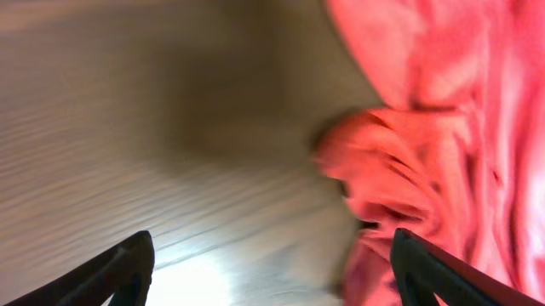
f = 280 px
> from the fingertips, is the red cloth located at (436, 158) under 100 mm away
No
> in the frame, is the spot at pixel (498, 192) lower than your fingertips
No
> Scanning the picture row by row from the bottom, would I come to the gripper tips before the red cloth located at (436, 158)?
Yes
